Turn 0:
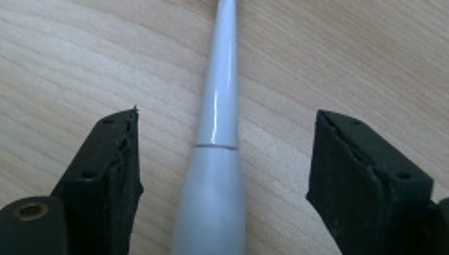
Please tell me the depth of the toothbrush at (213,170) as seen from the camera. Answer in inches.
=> 5.2
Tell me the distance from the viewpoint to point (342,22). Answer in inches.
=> 6.4
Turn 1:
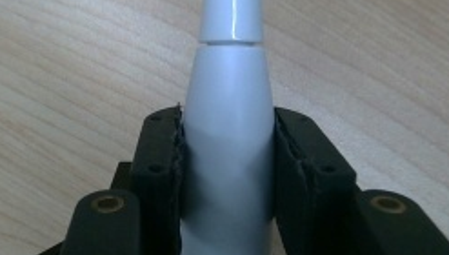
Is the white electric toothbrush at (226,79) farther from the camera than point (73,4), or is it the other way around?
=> point (73,4)
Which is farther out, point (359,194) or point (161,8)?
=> point (161,8)
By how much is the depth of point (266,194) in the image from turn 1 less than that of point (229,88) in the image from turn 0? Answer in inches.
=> 2.0
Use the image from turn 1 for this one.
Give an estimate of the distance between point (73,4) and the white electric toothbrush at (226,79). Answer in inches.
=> 3.4
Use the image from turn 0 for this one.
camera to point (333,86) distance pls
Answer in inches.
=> 6.3
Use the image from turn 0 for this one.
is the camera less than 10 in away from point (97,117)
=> yep
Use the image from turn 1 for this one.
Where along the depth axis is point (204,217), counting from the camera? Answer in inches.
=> 3.6
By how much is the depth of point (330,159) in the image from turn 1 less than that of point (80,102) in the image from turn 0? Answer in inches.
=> 2.7
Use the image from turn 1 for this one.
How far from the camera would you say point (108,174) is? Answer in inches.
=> 5.4
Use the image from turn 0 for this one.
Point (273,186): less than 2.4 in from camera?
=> nope
